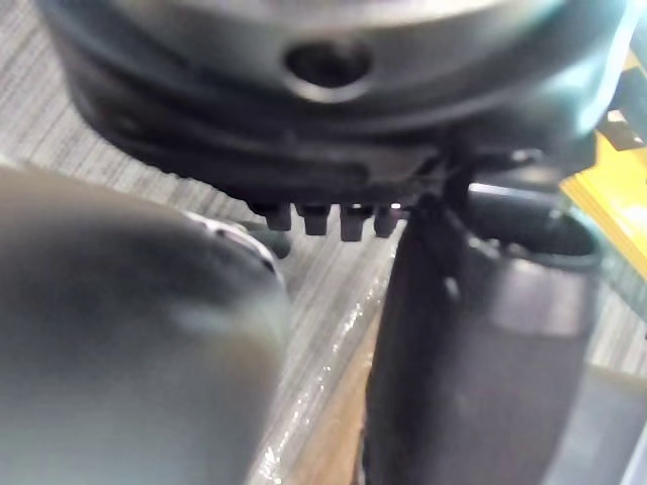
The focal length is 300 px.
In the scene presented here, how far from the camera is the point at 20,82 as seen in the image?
46.2 cm

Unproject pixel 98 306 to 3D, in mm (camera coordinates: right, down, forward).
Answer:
(-50, 10, 63)

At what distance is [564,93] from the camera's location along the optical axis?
44 millimetres

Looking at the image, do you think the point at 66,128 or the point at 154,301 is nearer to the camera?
the point at 154,301

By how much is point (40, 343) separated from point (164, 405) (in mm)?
34

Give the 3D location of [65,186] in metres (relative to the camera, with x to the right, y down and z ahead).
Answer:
(-0.108, -0.028, 0.119)

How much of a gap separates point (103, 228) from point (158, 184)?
52.0 cm

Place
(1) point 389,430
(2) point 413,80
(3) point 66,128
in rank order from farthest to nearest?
(3) point 66,128 → (1) point 389,430 → (2) point 413,80

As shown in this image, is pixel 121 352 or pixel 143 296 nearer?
pixel 121 352

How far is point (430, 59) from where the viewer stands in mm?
39

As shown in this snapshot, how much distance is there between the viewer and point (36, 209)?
0.077m

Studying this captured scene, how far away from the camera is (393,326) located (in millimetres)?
64

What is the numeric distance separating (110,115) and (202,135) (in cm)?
1.6

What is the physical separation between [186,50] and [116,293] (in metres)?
0.061

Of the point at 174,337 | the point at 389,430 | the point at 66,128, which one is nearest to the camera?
the point at 389,430

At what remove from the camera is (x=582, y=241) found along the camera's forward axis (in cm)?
4.6

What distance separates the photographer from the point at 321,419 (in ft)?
2.051

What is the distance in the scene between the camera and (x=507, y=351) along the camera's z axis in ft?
0.149

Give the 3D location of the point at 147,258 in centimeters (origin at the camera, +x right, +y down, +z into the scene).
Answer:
(-6.3, 0.0, 9.9)

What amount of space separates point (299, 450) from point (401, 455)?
0.723m

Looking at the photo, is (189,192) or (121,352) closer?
(121,352)

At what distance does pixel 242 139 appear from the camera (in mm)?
49
